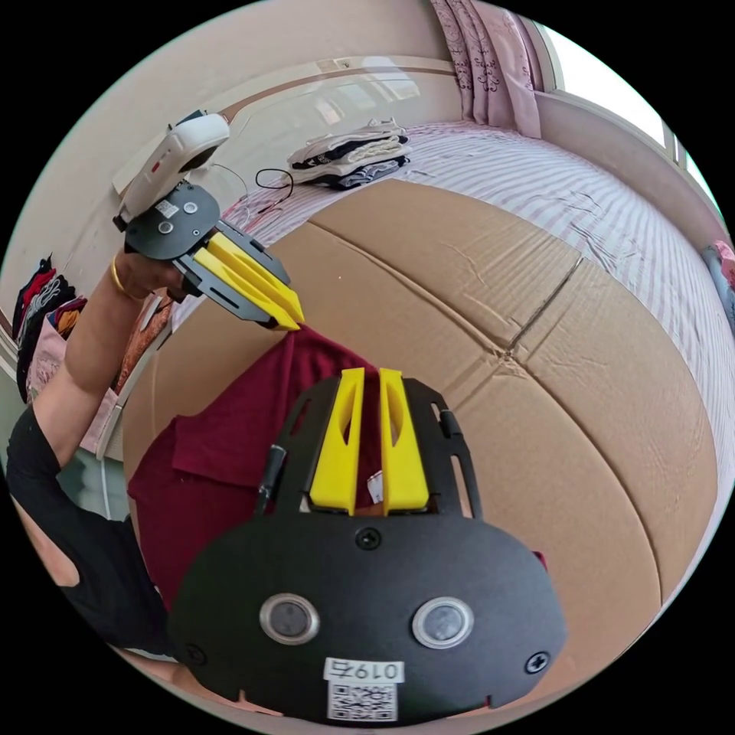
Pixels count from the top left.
Question: The spot at <299, 519> — depth, in cm? Reply in plain English.
Answer: The camera sees the spot at <299, 519> at a depth of 4.8 centimeters.

Question: what's the real distance the spot at <375, 236> to the spot at <482, 206>
Measure in cm. Reply in plain English.
Answer: The vector from the spot at <375, 236> to the spot at <482, 206> has a length of 23.9 centimeters.

Question: Need to know if the spot at <482, 206> is further from the camera than the spot at <396, 320>. Yes or no?
Answer: yes

Question: Estimate the true distance between the spot at <342, 243> and the spot at <396, 320>. Measure in cm. Reply in plain English.
Answer: The estimated distance from the spot at <396, 320> to the spot at <342, 243> is 23.2 centimeters.

Question: How far does the spot at <459, 522> lie from the point of view of this shot, in cm? Reply in plain English.
Answer: The spot at <459, 522> is at a depth of 4.7 centimeters.

